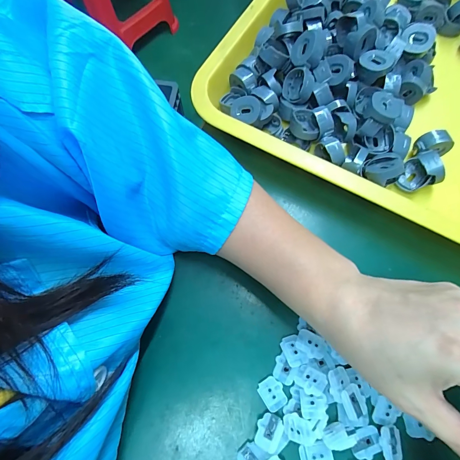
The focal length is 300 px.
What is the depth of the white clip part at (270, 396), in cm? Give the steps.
Edge pixels: (264, 379), (281, 408)
Actual size ≈ 2.4 cm
Size in pixels = √((281 − 264)² + (408 − 379)²) = 34 px
Depth = focal length × actual size ÷ size in pixels = 300 × 2.4 ÷ 34 = 21.2 cm
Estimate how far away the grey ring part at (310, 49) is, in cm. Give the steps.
Edge pixels: (311, 29), (311, 68)
Actual size ≈ 3.4 cm
Size in pixels = 68 − 29 = 39 px
Depth = focal length × actual size ÷ size in pixels = 300 × 3.4 ÷ 39 = 26.2 cm
